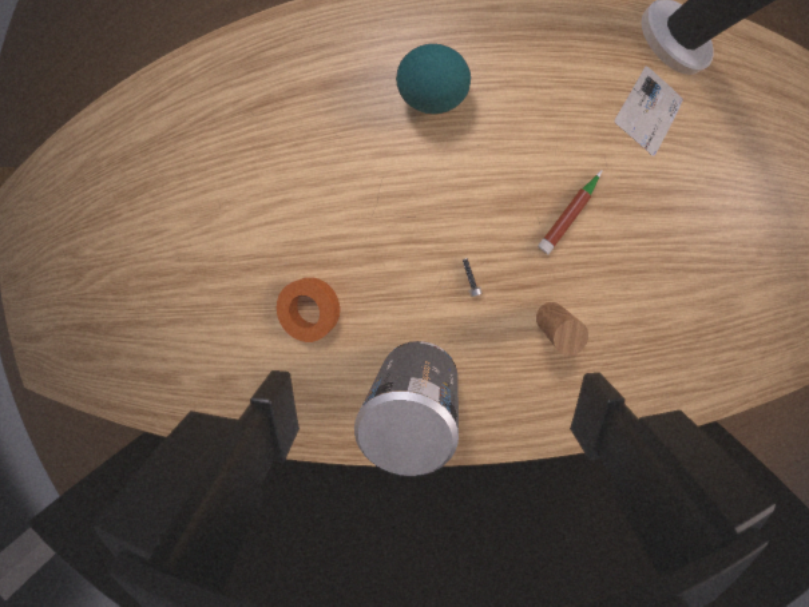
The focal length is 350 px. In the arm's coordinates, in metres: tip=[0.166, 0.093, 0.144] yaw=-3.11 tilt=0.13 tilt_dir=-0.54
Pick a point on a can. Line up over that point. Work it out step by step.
Can: at (411, 411)
Where the gripper would land: (449, 291)
Error right in the picture ≈ -0.021 m
Error up in the picture ≈ -0.059 m
Picture right, in the arm's axes = (cos(yaw), sin(yaw)) = (cos(-3.11), sin(-3.11)) = (-1.000, -0.032)
Picture up, in the arm's axes = (-sin(yaw), cos(yaw)) = (0.032, -1.000)
Move = error right · picture right + error up · picture up = -0.021 · (-1.000, -0.032) + (-0.059) · (0.032, -1.000) = (0.019, 0.060) m
Goal = tip + move = (0.166, 0.093) + (0.019, 0.060) = (0.185, 0.153) m
Distance to move = √(0.019² + 0.060²) = 0.063 m
Already lined up (within 0.02 m)? 0.063 ≥ 0.02, so no
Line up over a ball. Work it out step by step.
Ball: at (433, 78)
Where the gripper would land: (449, 291)
Error right in the picture ≈ -0.014 m
Error up in the picture ≈ 0.172 m
Picture right, in the arm's axes = (cos(yaw), sin(yaw)) = (cos(-3.11), sin(-3.11)) = (-1.000, -0.032)
Picture up, in the arm's axes = (-sin(yaw), cos(yaw)) = (0.032, -1.000)
Move = error right · picture right + error up · picture up = -0.014 · (-1.000, -0.032) + 0.172 · (0.032, -1.000) = (0.020, -0.172) m
Goal = tip + move = (0.166, 0.093) + (0.020, -0.172) = (0.186, -0.079) m
Distance to move = √(0.020² + (-0.172)²) = 0.173 m
Already lined up (within 0.02 m)? 0.173 ≥ 0.02, so no
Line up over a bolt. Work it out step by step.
Bolt: at (471, 280)
Where the gripper would land: (449, 291)
Error right in the picture ≈ 0.019 m
Error up in the picture ≈ 0.012 m
Picture right, in the arm's axes = (cos(yaw), sin(yaw)) = (cos(-3.11), sin(-3.11)) = (-1.000, -0.032)
Picture up, in the arm's axes = (-sin(yaw), cos(yaw)) = (0.032, -1.000)
Move = error right · picture right + error up · picture up = 0.019 · (-1.000, -0.032) + 0.012 · (0.032, -1.000) = (-0.019, -0.013) m
Goal = tip + move = (0.166, 0.093) + (-0.019, -0.013) = (0.147, 0.080) m
Distance to move = √((-0.019)² + (-0.013)²) = 0.023 m
Already lined up (within 0.02 m)? 0.023 ≥ 0.02, so no
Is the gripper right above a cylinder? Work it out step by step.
Cylinder: at (562, 328)
Where the gripper would land: (449, 291)
Error right in the picture ≈ 0.089 m
Error up in the picture ≈ -0.013 m
Picture right, in the arm's axes = (cos(yaw), sin(yaw)) = (cos(-3.11), sin(-3.11)) = (-1.000, -0.032)
Picture up, in the arm's axes = (-sin(yaw), cos(yaw)) = (0.032, -1.000)
Move = error right · picture right + error up · picture up = 0.089 · (-1.000, -0.032) + (-0.013) · (0.032, -1.000) = (-0.089, 0.010) m
Goal = tip + move = (0.166, 0.093) + (-0.089, 0.010) = (0.077, 0.103) m
Distance to move = √((-0.089)² + 0.010²) = 0.090 m
Lined up (within 0.02 m)? 0.090 ≥ 0.02, so no
